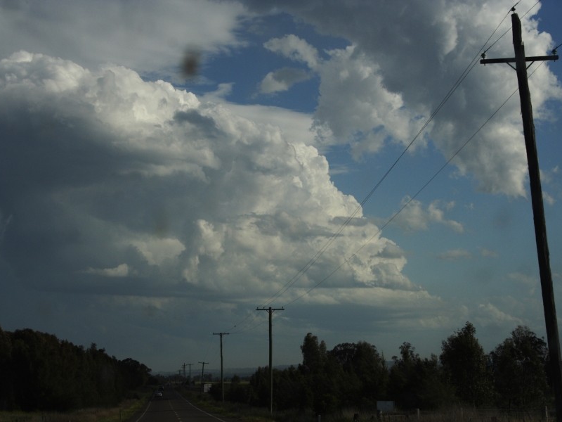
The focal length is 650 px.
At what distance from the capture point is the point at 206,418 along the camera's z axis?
153 feet

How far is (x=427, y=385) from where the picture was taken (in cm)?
5128

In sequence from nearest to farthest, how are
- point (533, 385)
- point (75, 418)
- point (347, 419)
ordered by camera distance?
point (347, 419) < point (75, 418) < point (533, 385)

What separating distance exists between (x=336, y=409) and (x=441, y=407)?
66.6 ft

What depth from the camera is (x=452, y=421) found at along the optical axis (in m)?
24.4

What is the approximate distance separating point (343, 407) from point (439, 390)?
598 inches

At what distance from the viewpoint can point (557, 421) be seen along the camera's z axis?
13.2 m

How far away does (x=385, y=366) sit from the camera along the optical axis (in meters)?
67.2

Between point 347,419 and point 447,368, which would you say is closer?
point 347,419

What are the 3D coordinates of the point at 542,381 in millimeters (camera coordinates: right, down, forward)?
(21088, 13730, 52614)

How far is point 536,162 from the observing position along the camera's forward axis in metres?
13.9

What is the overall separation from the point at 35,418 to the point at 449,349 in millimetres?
29458

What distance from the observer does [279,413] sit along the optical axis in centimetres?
4953

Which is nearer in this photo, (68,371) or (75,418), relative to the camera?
(75,418)

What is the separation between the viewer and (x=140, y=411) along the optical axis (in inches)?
2475

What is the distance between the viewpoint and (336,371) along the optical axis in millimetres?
67844

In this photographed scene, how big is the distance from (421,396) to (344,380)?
15.3 m

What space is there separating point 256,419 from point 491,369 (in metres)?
20.5

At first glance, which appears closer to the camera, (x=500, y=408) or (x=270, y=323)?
(x=500, y=408)

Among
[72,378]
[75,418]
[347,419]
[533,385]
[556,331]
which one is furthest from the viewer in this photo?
[72,378]

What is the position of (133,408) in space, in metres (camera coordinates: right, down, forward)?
(-16.37, 21.90, 72.04)

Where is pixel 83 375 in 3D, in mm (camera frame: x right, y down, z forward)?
(-22729, 18935, 74753)

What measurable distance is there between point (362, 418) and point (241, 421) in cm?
1291
